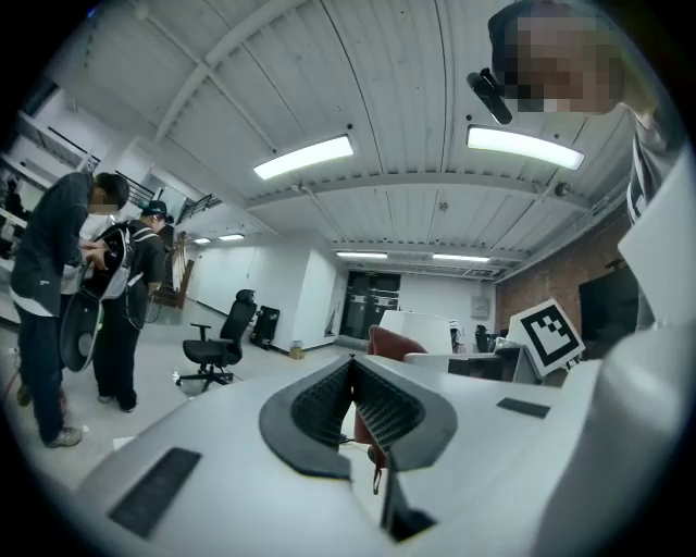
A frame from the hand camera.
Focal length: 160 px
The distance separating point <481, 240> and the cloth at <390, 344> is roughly 12.7 ft.
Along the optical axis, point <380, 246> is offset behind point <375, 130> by 8.1 ft.
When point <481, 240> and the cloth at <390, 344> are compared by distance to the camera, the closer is the cloth at <390, 344>.
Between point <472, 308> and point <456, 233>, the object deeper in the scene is point <472, 308>.
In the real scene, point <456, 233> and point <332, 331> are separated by 14.1 ft, point to point.
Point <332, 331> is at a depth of 16.5 ft.
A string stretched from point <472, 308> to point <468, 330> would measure 2.1 ft.
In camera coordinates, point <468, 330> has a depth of 13.2 ft.
